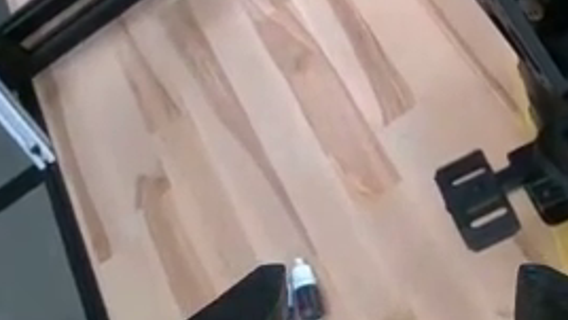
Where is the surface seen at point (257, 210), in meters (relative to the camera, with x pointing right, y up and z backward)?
(-0.020, -0.042, -0.575)

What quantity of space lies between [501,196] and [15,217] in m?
1.689

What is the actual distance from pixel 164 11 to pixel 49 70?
0.457 ft

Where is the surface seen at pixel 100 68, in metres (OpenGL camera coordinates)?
(-0.180, 0.091, -0.711)

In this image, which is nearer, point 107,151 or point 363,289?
point 363,289

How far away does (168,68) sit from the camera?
674 millimetres

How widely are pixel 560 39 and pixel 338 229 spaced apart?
30.2 cm

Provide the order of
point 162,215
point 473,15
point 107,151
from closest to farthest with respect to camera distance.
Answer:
point 473,15, point 162,215, point 107,151

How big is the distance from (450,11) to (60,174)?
394 millimetres

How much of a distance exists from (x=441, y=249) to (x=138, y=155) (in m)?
0.299

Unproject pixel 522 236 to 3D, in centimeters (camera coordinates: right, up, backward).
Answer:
(17.0, -5.4, -47.6)

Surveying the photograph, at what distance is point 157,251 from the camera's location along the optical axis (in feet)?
1.977

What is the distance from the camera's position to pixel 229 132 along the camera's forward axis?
0.616 meters

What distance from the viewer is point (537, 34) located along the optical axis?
263mm

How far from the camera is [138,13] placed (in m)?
0.719

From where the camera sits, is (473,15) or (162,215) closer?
(473,15)

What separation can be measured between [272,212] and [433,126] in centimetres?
14.8

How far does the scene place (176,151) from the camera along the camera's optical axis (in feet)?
2.077

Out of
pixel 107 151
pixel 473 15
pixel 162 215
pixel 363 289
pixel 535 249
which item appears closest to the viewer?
pixel 535 249

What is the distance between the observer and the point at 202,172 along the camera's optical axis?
0.613 m

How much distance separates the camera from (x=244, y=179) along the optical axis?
59.2 cm

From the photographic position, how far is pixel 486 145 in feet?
1.678
